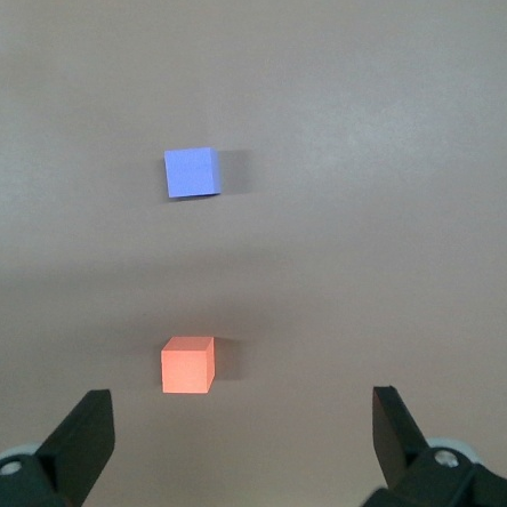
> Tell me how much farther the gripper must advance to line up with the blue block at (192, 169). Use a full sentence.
In the gripper's forward direction, the gap from the tips to the blue block at (192, 169) measures 41.4 cm.
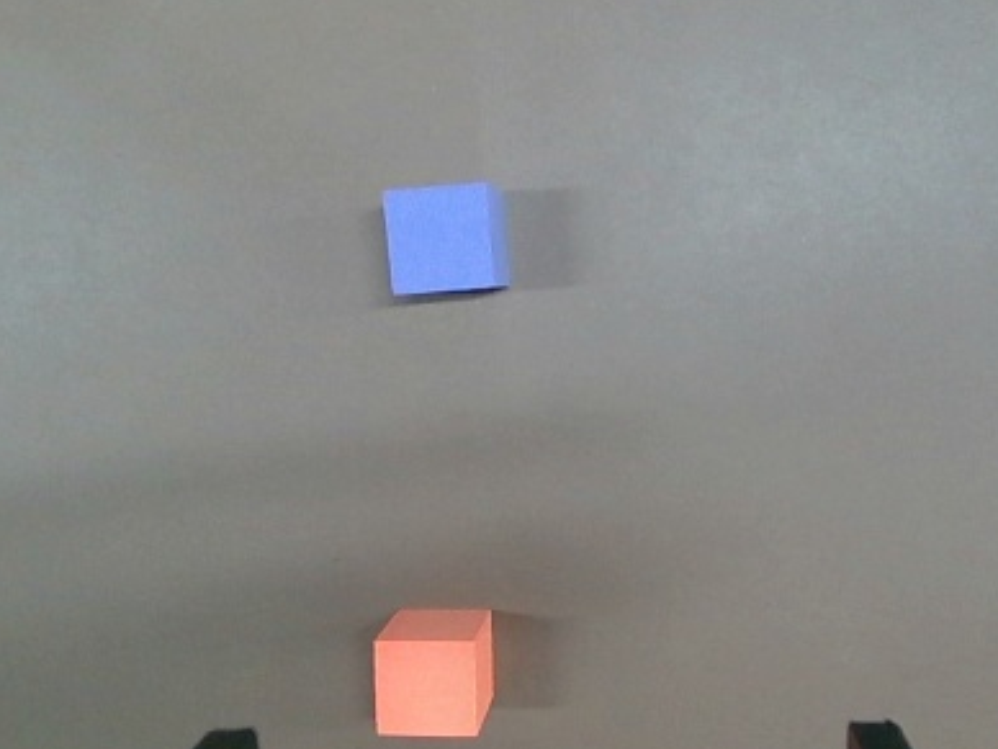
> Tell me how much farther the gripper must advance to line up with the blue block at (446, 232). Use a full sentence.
In the gripper's forward direction, the gap from the tips to the blue block at (446, 232) measures 41.4 cm.
